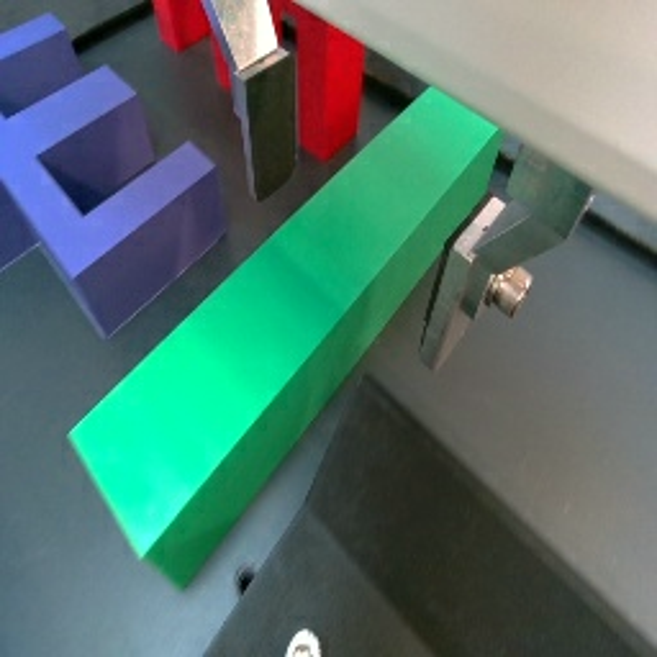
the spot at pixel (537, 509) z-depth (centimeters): 14.2
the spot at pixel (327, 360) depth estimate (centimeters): 14.0
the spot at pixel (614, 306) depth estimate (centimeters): 18.3
